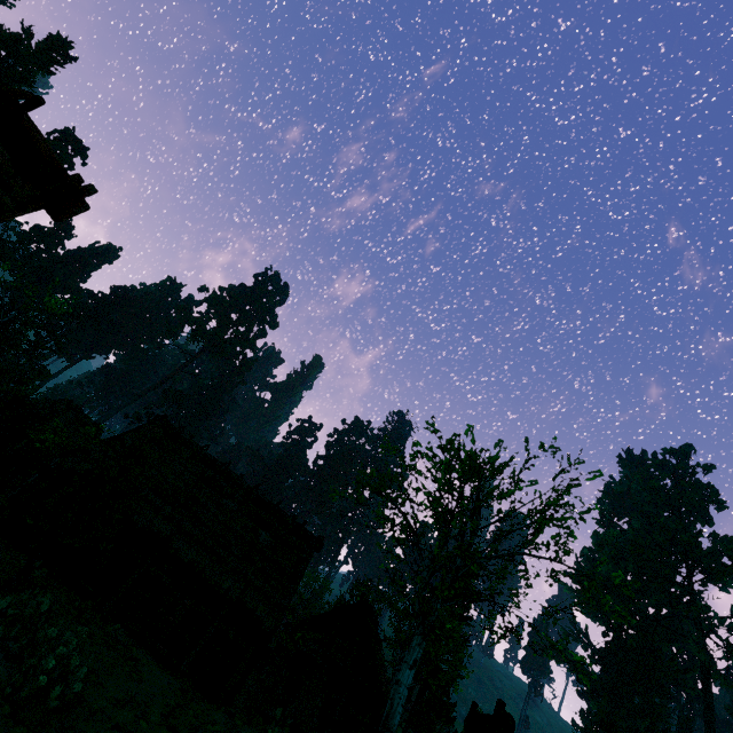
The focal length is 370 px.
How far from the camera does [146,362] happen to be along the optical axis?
250 feet

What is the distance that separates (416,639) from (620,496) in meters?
83.9

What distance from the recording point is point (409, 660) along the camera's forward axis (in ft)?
50.5

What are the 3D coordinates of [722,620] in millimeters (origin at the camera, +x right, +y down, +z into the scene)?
(48303, 34458, 49781)

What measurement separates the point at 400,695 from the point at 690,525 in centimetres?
8209

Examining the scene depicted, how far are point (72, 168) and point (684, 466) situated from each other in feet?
391

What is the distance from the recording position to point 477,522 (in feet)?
49.4

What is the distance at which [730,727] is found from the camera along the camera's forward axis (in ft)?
233

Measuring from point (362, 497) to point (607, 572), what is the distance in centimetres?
6600

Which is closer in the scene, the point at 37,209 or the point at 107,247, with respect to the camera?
the point at 37,209

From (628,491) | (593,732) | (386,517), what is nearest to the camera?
(386,517)

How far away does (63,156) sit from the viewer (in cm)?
5597

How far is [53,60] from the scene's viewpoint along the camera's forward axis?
48031mm

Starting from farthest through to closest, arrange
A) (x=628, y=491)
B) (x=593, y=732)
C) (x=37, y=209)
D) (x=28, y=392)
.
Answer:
(x=628, y=491), (x=593, y=732), (x=28, y=392), (x=37, y=209)

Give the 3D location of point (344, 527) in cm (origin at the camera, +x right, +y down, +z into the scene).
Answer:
(-463, 3334, 7594)

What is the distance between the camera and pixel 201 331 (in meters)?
67.2

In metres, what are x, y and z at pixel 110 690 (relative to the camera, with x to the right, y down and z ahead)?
(-7.86, 9.93, 11.25)

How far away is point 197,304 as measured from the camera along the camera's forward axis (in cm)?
7950

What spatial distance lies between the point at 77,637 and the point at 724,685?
2877 inches

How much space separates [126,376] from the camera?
243 ft

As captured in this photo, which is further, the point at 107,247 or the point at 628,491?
the point at 628,491

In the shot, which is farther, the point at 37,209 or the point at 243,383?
the point at 243,383

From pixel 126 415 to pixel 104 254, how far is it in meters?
33.7
